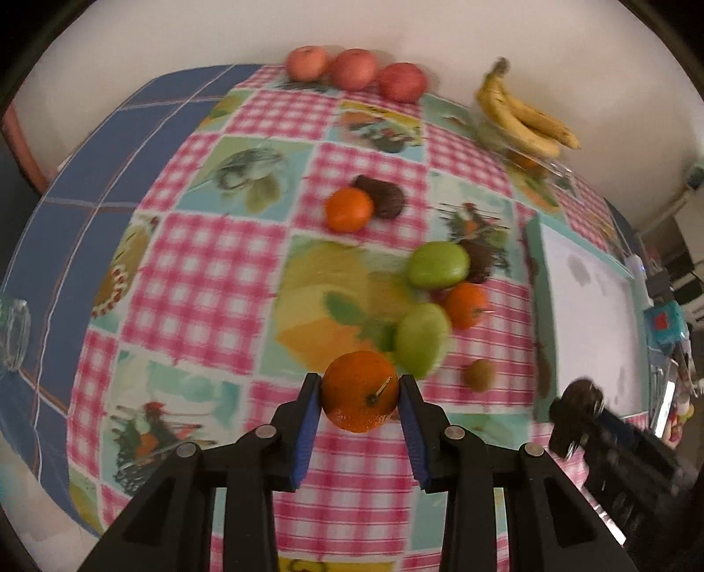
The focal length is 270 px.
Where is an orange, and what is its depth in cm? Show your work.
Position in the image: (360, 390)
Opposite edges: (322, 391), (398, 391)
Size in the image = 398 - 322 = 76 px
Actual size ≈ 3.1 cm
Distance = focal length * actual size / size in the image = 270 * 3.1 / 76 = 11.0 cm
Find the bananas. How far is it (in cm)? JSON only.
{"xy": [523, 117], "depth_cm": 27.4}
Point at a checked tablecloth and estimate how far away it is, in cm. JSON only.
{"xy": [198, 282], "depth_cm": 18.4}
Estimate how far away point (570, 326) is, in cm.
24.0
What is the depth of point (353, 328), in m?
0.197
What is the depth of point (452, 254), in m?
0.195
